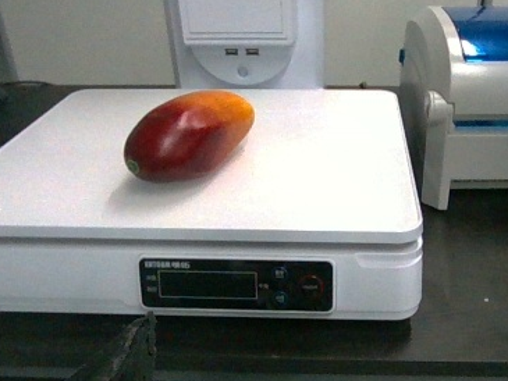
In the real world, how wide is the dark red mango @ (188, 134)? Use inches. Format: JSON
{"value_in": 2.5}

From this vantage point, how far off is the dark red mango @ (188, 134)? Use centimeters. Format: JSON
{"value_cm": 40.1}

